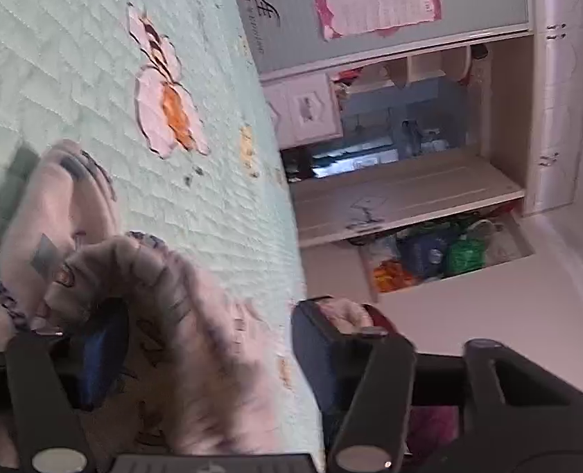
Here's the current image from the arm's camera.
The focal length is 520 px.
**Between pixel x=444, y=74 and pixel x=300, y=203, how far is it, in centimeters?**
Looks like 124.2 cm.

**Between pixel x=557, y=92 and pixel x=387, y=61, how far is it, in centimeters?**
Looks like 106.8 cm.

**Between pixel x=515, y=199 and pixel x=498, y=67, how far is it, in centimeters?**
Looks like 83.3 cm.

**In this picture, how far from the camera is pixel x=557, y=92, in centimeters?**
Somewhere near 261.9 cm.

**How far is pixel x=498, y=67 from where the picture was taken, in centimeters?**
Maybe 292.7 cm.

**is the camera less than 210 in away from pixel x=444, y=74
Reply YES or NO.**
YES

